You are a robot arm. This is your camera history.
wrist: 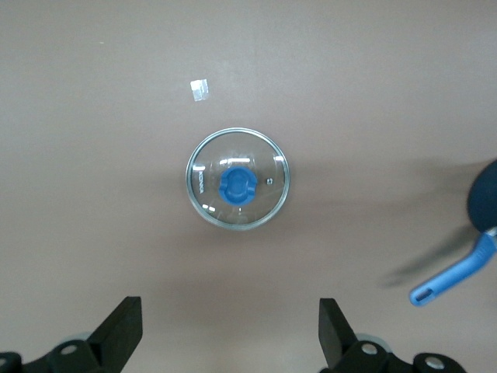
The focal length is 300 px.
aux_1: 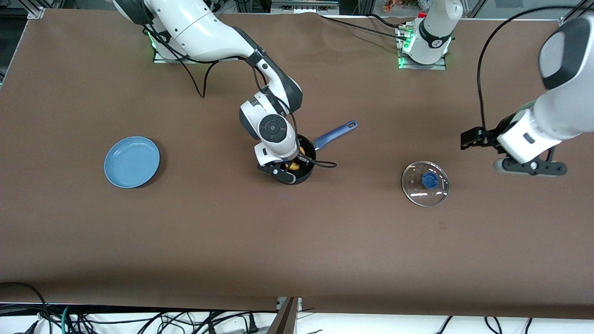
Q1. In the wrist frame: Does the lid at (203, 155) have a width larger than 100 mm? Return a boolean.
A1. True

